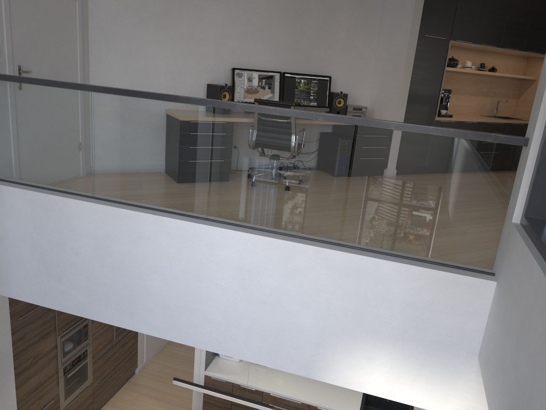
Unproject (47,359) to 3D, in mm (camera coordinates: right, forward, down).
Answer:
(-2469, 5170, 1688)

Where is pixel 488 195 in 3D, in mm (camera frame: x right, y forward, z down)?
(1348, 2963, -58)

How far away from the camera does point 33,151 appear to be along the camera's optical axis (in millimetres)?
3907

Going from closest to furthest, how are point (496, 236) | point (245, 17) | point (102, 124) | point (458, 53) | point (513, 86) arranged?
point (496, 236)
point (102, 124)
point (245, 17)
point (458, 53)
point (513, 86)

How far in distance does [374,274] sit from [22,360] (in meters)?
3.78

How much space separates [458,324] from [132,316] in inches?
99.1

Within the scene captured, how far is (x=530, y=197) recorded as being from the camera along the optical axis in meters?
2.75

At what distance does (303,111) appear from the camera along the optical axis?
3148 millimetres

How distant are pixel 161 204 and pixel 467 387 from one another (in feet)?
8.39

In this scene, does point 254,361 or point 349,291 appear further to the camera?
point 254,361

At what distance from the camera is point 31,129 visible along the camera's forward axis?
386 centimetres

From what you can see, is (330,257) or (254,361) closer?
(330,257)

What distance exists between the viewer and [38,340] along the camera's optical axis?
4.98m

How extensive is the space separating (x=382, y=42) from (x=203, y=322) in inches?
187

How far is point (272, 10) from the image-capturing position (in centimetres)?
579

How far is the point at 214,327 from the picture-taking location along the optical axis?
3.70m

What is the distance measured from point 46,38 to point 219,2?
200 centimetres

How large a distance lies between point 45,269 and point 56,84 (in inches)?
61.5

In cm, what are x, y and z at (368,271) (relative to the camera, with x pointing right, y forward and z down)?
(65, 321, 45)

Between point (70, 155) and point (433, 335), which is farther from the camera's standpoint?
point (70, 155)

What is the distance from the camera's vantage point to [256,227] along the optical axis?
349cm

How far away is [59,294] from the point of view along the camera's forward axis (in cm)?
408

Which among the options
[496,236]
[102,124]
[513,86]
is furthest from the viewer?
[513,86]
